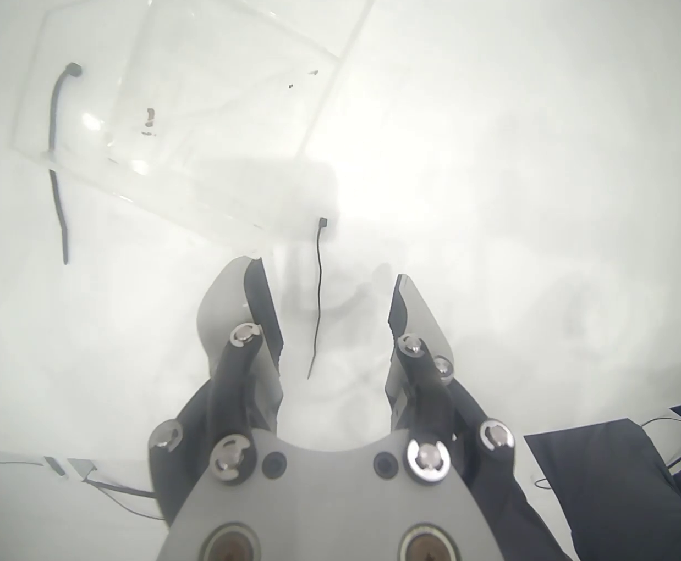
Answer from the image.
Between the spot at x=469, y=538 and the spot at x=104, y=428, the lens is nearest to the spot at x=469, y=538.
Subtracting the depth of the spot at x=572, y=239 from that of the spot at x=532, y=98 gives -2.5 cm.
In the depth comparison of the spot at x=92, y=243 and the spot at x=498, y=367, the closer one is the spot at x=92, y=243.
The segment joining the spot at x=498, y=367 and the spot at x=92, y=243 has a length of 25.0 cm.
